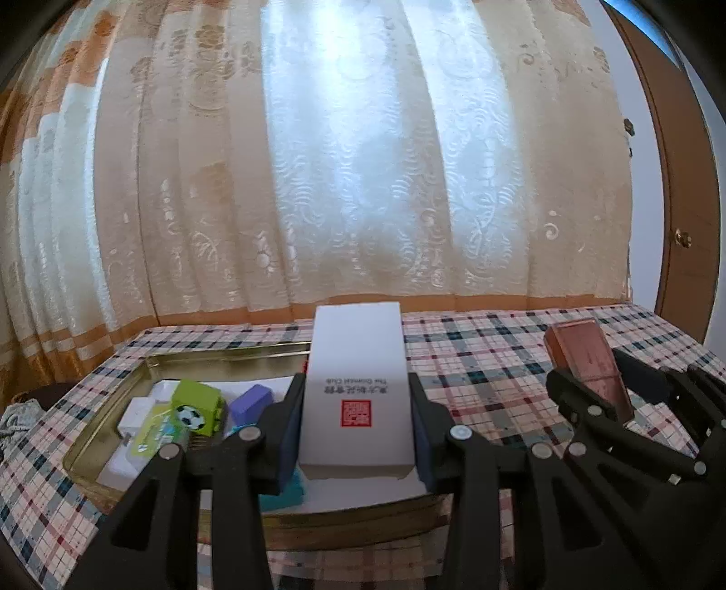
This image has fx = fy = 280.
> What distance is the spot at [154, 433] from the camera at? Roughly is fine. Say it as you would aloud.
one hundred seventy-three millimetres
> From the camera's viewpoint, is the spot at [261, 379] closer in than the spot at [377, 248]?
yes
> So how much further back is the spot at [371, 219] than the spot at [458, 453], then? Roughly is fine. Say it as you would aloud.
three hundred sixty-one millimetres
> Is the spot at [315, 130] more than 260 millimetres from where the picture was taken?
yes
